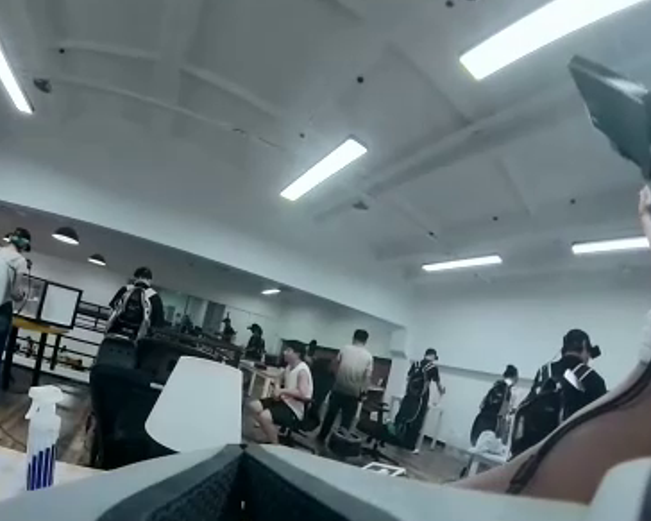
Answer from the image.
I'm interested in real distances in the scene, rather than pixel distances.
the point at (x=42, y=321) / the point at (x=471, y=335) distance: 5.98 m
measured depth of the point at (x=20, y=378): 1.59 m
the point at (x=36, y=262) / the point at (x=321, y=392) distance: 5.25 m
